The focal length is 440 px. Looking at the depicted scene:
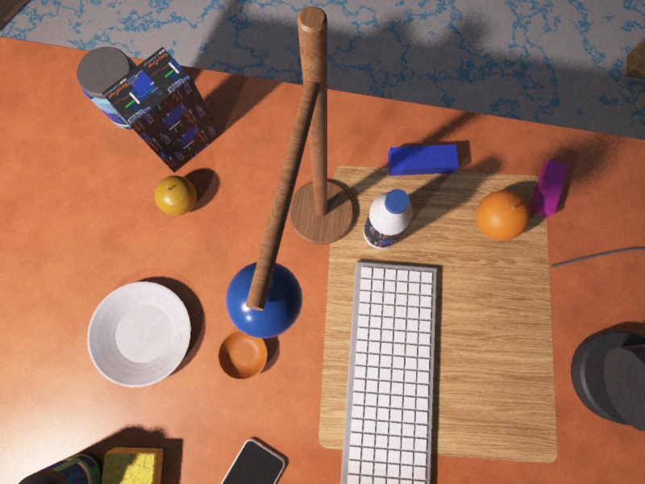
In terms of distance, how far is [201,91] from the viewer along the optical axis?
790 millimetres

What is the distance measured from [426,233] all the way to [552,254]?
0.674 feet

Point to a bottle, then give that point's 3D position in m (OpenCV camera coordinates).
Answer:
[388, 219], at (0.087, -0.030, 0.589)

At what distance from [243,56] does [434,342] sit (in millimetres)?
1369

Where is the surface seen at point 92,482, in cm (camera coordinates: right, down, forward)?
(-32.3, 33.8, 62.4)

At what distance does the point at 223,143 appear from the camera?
76.9cm

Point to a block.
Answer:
(422, 160)

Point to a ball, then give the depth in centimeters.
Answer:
(275, 306), 30.3 centimeters

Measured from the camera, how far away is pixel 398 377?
669mm

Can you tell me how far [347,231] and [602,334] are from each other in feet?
1.359

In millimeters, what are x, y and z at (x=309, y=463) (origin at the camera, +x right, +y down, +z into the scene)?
(-20, 329, 662)

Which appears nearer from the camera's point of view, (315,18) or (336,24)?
(315,18)

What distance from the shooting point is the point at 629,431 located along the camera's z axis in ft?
2.186

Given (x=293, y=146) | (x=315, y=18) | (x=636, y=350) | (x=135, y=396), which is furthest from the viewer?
(x=135, y=396)

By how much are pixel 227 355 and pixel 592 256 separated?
60.2 centimetres

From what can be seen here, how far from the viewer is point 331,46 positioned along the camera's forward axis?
5.440 feet

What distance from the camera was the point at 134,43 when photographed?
1669 mm

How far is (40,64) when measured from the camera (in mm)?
805

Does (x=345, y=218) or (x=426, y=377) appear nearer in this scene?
(x=426, y=377)

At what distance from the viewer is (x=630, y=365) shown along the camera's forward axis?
56.0 centimetres
